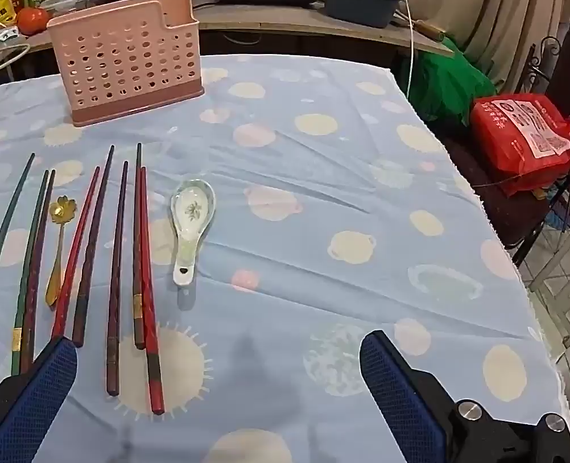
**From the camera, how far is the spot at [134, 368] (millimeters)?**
It's roughly 199 mm from the lens.

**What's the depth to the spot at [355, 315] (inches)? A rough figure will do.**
Depth: 10 in.

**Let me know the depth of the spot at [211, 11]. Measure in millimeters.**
734 mm, roughly.

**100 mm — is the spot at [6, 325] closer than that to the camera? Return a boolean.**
False

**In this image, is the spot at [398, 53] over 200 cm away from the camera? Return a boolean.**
False

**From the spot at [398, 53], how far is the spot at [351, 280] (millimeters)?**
Approximately 856 mm.

